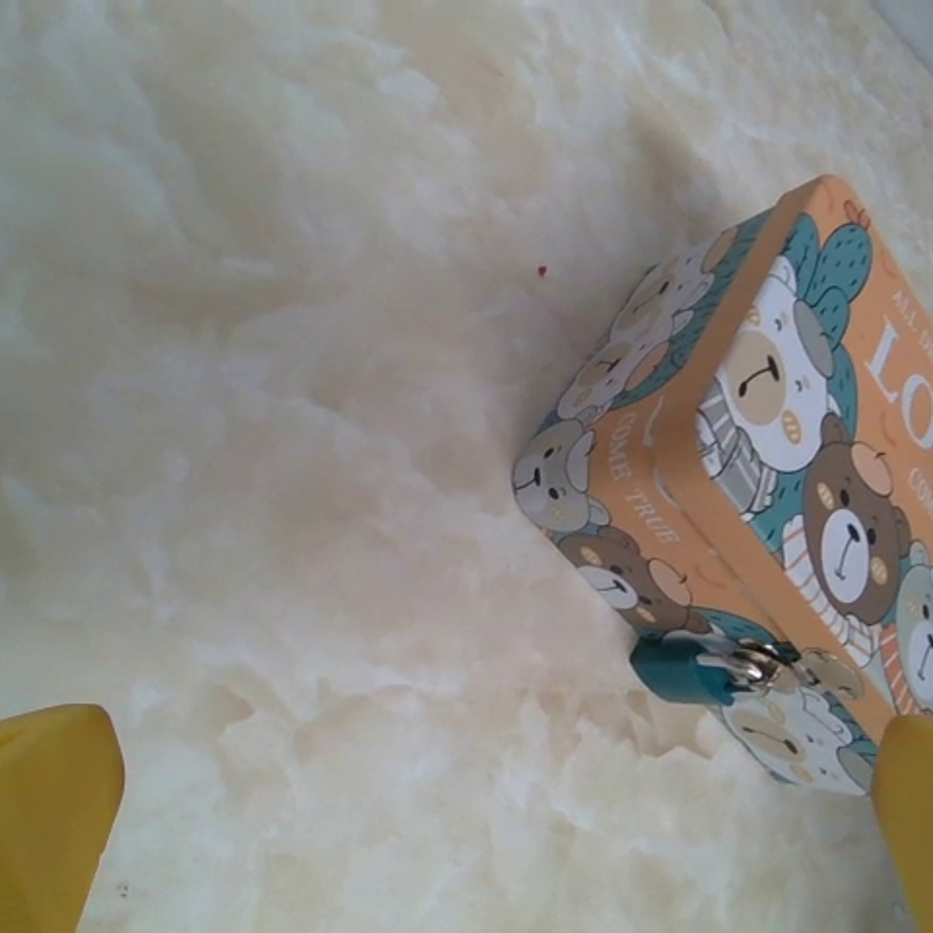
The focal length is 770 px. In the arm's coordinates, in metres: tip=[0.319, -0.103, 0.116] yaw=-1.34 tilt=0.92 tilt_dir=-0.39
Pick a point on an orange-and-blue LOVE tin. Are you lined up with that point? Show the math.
Orange-and-blue LOVE tin: pixel (795, 486)
Spot straight below the gripper: (218, 710)
Error right in the picture ~ 0.114 m
Error up in the picture ~ 0.055 m
Picture right, in the arm's axes = (cos(yaw), sin(yaw)) = (cos(-1.34), sin(-1.34)) = (0.229, -0.973)
Picture up, in the arm's axes = (-sin(yaw), cos(yaw)) = (0.973, 0.229)
Move = error right * picture right + error up * picture up = 0.114 * (0.229, -0.973) + 0.055 * (0.973, 0.229) = (0.080, -0.098) m
Goal = tip + move = (0.319, -0.103) + (0.080, -0.098) = (0.399, -0.201) m
Length of the move = sqrt(0.080**2 + (-0.098)**2) = 0.127 m
Lined up (within 0.02 m)? 0.127 >= 0.02, so no
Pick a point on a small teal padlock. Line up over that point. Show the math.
Small teal padlock: pixel (689, 671)
Spot straight below the gripper: (218, 710)
Error right in the picture ~ 0.134 m
Error up in the picture ~ 0.010 m
Picture right, in the arm's axes = (cos(yaw), sin(yaw)) = (cos(-1.34), sin(-1.34)) = (0.229, -0.973)
Picture up, in the arm's axes = (-sin(yaw), cos(yaw)) = (0.973, 0.229)
Move = error right * picture right + error up * picture up = 0.134 * (0.229, -0.973) + 0.010 * (0.973, 0.229) = (0.040, -0.128) m
Goal = tip + move = (0.319, -0.103) + (0.040, -0.128) = (0.359, -0.231) m
Length of the move = sqrt(0.040**2 + (-0.128)**2) = 0.134 m
Lined up already (within 0.02 m)? 0.134 >= 0.02, so no
